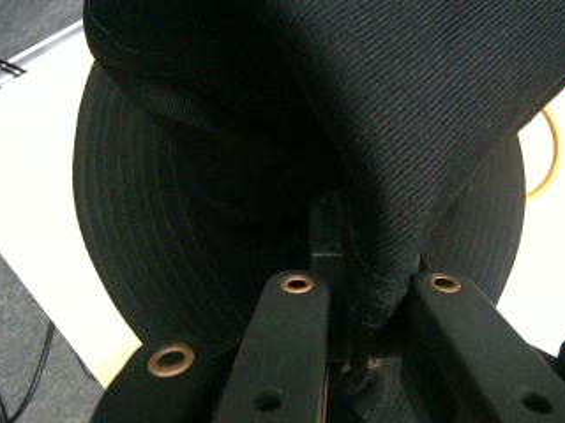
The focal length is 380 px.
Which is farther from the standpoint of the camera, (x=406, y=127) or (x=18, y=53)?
(x=18, y=53)

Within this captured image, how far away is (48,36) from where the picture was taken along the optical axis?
1214mm

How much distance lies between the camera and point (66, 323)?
13.65 inches

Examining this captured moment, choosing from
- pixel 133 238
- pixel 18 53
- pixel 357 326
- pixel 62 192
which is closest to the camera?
pixel 357 326

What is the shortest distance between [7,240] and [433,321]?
1.345ft

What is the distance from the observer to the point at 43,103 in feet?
1.339

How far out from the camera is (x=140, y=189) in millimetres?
182

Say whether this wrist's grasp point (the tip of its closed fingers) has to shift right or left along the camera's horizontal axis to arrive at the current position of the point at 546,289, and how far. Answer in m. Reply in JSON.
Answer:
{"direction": "right", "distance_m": 0.230}

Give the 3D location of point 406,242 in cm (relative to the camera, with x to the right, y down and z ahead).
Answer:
(2.3, 0.6, 6.9)

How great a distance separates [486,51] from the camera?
0.204ft

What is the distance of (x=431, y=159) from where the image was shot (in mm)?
63

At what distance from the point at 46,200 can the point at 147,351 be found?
0.375 m

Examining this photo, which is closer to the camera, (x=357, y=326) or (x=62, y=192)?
(x=357, y=326)

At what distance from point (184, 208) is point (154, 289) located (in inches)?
1.49

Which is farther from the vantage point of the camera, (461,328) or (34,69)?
(34,69)

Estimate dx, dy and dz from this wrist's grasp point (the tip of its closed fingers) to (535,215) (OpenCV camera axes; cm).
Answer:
(23.4, -0.3, 24.9)

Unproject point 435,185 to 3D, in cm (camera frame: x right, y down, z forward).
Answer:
(2.7, -0.5, 6.5)

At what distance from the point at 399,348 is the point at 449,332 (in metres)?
0.025

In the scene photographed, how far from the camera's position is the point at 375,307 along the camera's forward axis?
7.7 centimetres

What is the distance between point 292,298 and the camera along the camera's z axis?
74mm

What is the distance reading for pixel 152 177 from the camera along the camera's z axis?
18.3cm

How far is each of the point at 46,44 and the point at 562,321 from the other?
4.697 feet

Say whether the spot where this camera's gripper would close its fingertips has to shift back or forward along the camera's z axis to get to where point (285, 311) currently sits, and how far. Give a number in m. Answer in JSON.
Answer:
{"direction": "back", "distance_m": 0.043}

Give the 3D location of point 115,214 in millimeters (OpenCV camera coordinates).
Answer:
(-75, 1, 179)

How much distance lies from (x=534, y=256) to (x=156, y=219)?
1.138ft

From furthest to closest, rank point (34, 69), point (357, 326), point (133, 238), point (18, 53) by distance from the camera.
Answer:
point (18, 53) > point (34, 69) > point (133, 238) > point (357, 326)

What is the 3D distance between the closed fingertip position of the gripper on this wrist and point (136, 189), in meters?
0.111
